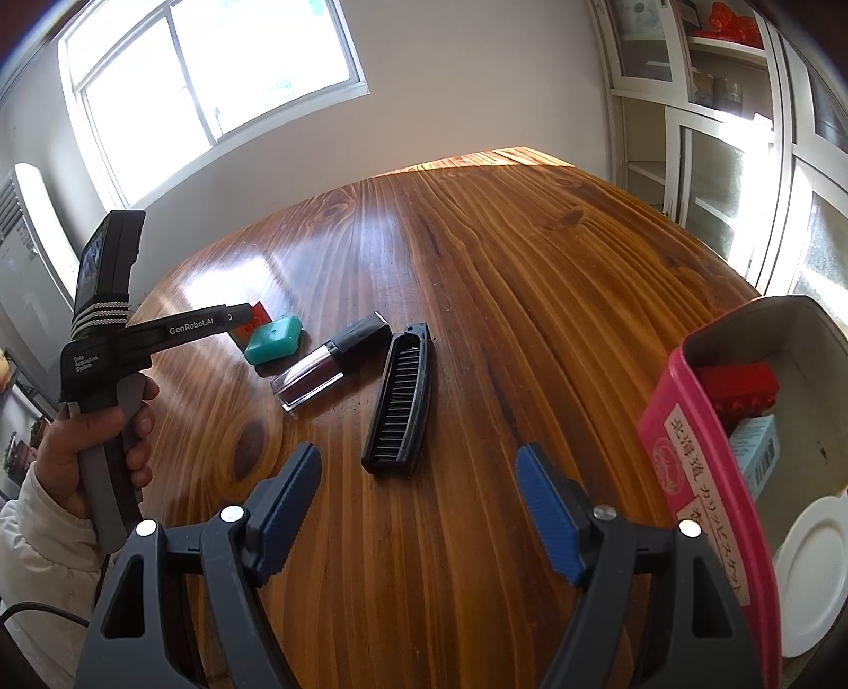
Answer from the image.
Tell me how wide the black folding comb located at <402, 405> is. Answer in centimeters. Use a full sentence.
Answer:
The real width of the black folding comb located at <402, 405> is roughly 2.9 cm.
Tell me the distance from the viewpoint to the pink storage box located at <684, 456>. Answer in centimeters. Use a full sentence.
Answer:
The z-distance from the camera to the pink storage box located at <684, 456> is 9.6 cm.
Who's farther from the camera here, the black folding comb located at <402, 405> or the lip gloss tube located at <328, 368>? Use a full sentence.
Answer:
Of the black folding comb located at <402, 405> and the lip gloss tube located at <328, 368>, the more distant from the viewpoint is the lip gloss tube.
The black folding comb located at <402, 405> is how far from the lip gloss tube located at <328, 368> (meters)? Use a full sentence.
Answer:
The lip gloss tube located at <328, 368> and the black folding comb located at <402, 405> sit about 0.065 m from each other.
